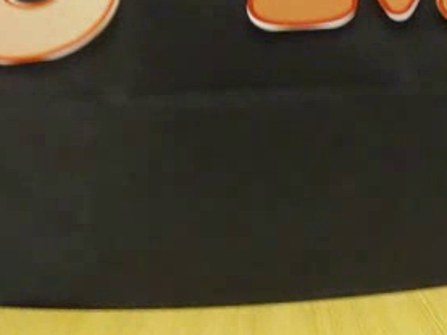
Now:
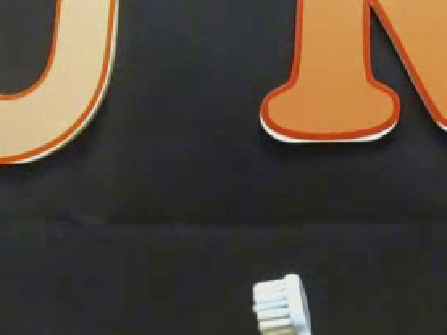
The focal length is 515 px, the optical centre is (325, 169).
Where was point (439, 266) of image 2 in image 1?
[386, 128]
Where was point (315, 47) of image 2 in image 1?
out of view
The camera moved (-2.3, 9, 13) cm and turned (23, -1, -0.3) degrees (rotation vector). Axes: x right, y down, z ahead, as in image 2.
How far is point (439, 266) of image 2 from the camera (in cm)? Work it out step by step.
Same point in image 1: (386, 128)
Lens distortion: too large to triangulate
Estimated depth ≈ 48.7 cm
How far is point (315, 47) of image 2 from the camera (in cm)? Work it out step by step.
Same point in image 1: out of view, so can't triangulate
Estimated depth ≈ 47.9 cm
